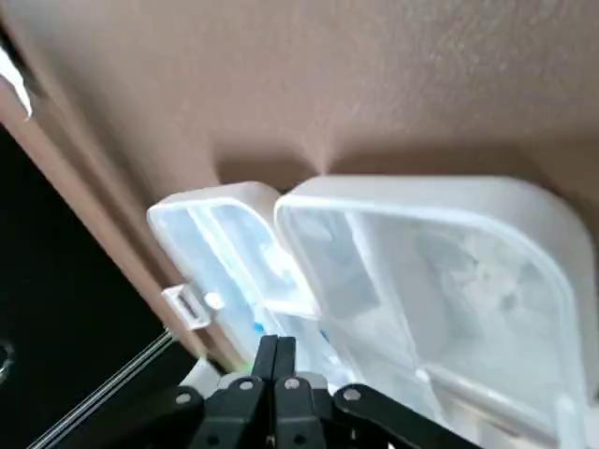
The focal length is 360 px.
In this photo, of point (279, 176) and point (89, 339), the one closer to the camera is point (279, 176).
Point (48, 426) is at a depth of 1136mm.
Point (281, 360) sits 127mm from the camera.
Of point (178, 360) and point (270, 295), the camera is closer to point (270, 295).
In this image, the depth of point (339, 114) is roughly 89mm.
The segment joining point (270, 295) and point (178, 360) has a length of 1269mm.
